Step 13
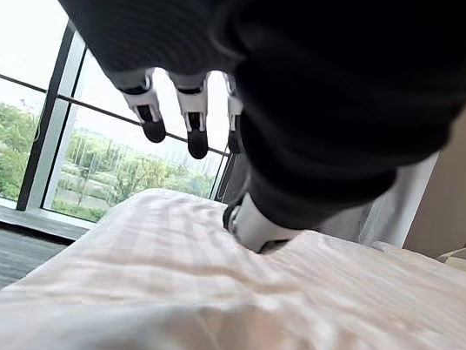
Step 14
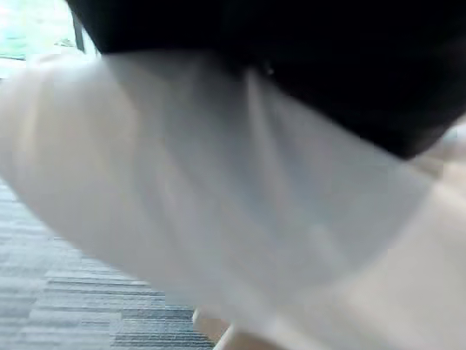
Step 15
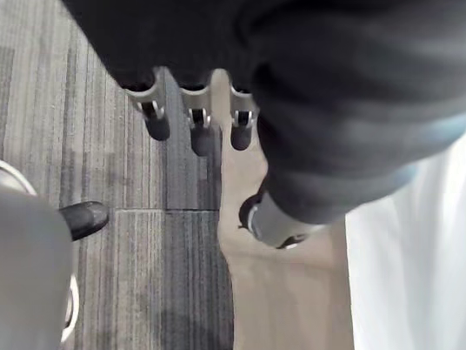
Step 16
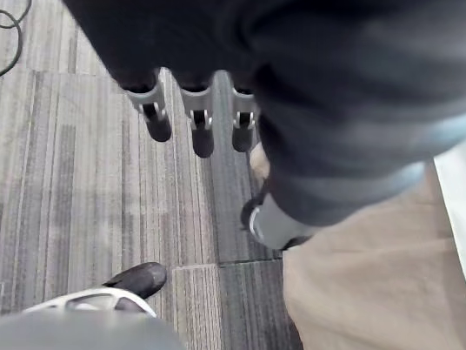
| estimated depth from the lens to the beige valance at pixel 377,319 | 10.4 inches |
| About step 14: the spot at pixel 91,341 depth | 23.9 inches |
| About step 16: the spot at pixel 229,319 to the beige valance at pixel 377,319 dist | 13.9 inches |
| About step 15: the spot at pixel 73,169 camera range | 20.5 inches |
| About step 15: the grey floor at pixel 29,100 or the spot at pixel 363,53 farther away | the grey floor at pixel 29,100 |
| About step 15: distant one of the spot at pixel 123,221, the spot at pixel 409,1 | the spot at pixel 123,221 |
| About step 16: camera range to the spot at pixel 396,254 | 9.8 inches |
